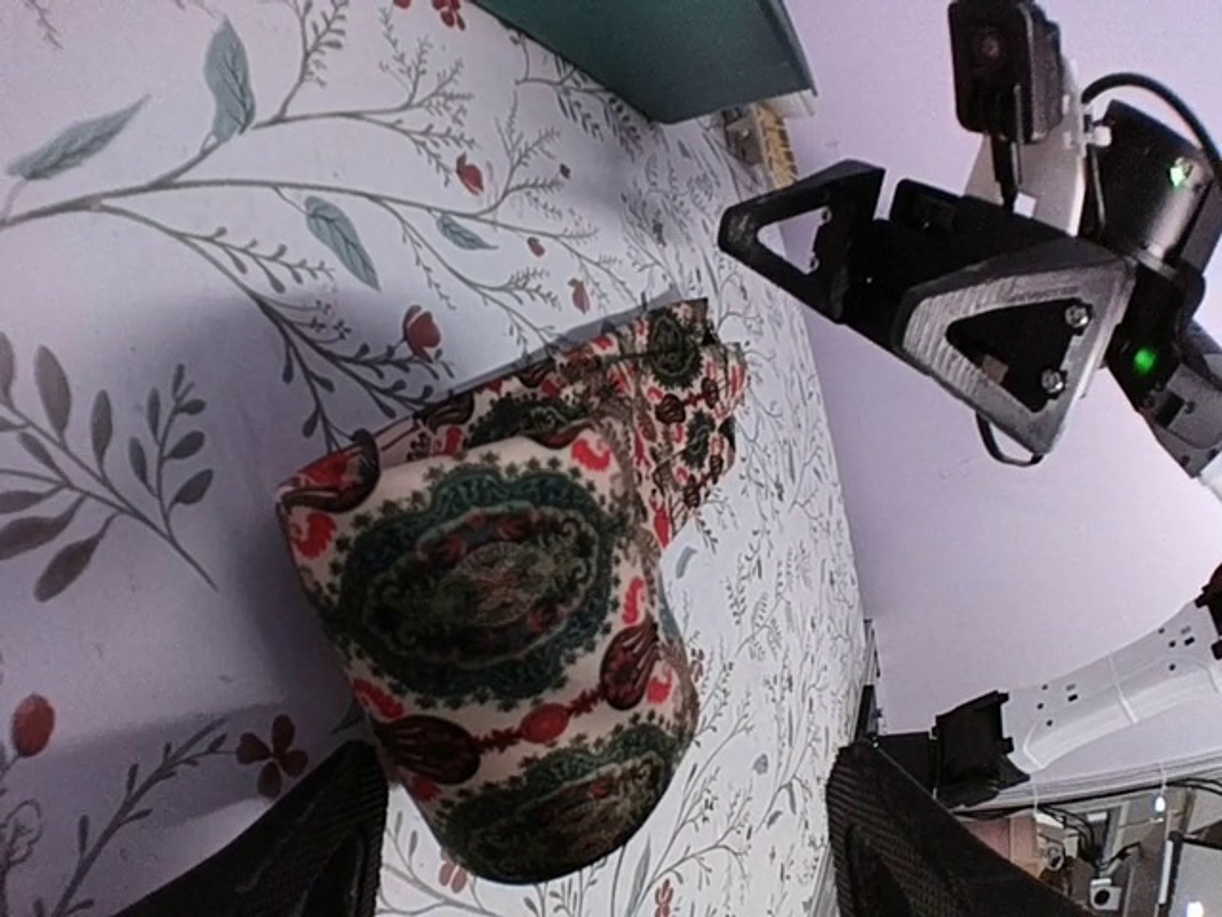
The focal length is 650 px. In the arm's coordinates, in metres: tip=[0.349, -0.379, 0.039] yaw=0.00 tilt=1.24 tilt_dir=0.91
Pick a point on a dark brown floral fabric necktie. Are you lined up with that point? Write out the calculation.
Dark brown floral fabric necktie: at (478, 545)
Spot straight below the gripper: (607, 778)
Gap right in the picture ≈ -0.034 m
Gap up in the picture ≈ 0.031 m
Picture right, in the arm's axes = (cos(yaw), sin(yaw)) = (cos(0.00), sin(0.00)) = (1.000, 0.000)
Picture up, in the arm's axes = (-sin(yaw), cos(yaw)) = (0.000, 1.000)
Move = gap right × picture right + gap up × picture up = -0.034 × (1.000, 0.000) + 0.031 × (0.000, 1.000) = (-0.034, 0.031) m
New position = tip + move = (0.349, -0.379) + (-0.034, 0.031) = (0.315, -0.348) m
Distance to move = √((-0.034)² + 0.031²) = 0.046 m
Lined up (within 0.02 m)? 0.046 ≥ 0.02, so no
